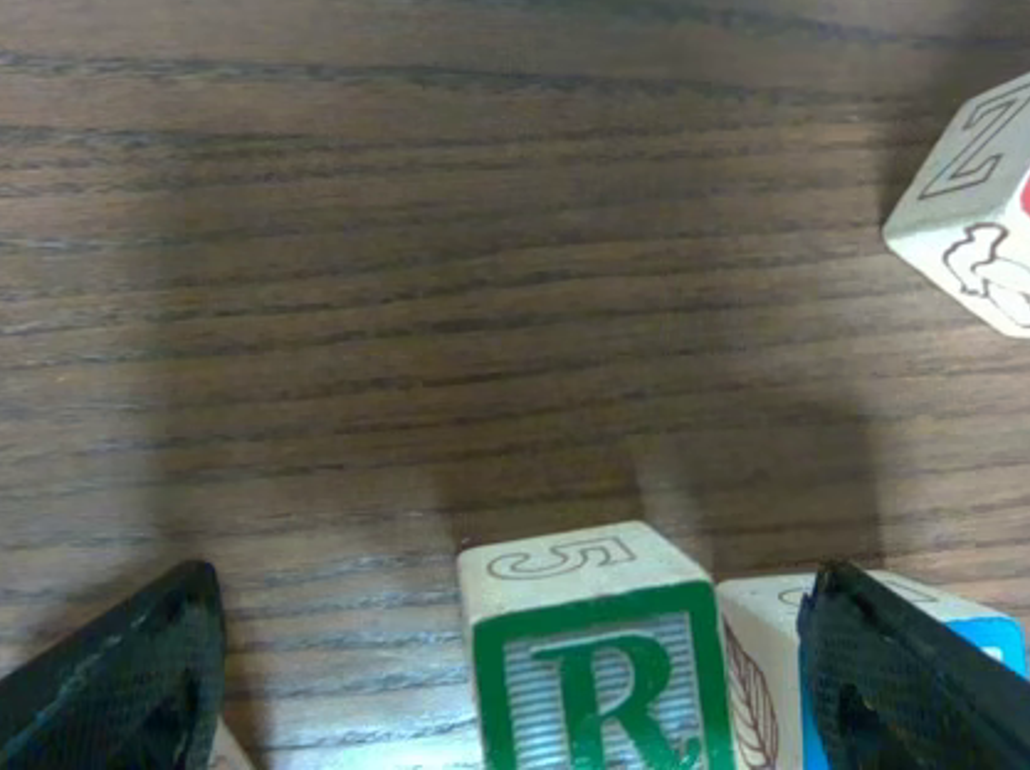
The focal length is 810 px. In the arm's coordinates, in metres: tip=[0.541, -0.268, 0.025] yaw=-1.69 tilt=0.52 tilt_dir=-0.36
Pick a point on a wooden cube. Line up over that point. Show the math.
Wooden cube: at (591, 630)
Where the gripper would land: (500, 610)
Offset right in the image: about 0.010 m
Offset up in the image: about -0.002 m
Image right, in the arm's axes = (cos(yaw), sin(yaw)) = (cos(-1.69), sin(-1.69)) = (-0.119, -0.993)
Image up, in the arm's axes = (-sin(yaw), cos(yaw)) = (0.993, -0.119)
Move = offset right * image right + offset up * image up = 0.010 * (-0.119, -0.993) + (-0.002) * (0.993, -0.119) = (-0.003, -0.010) m
Goal = tip + move = (0.541, -0.268) + (-0.003, -0.010) = (0.538, -0.278) m
Length of the move = sqrt((-0.003)^2 + (-0.010)^2) = 0.010 m
Lined up to begin with (within 0.02 m)? 0.010 < 0.02, so yes
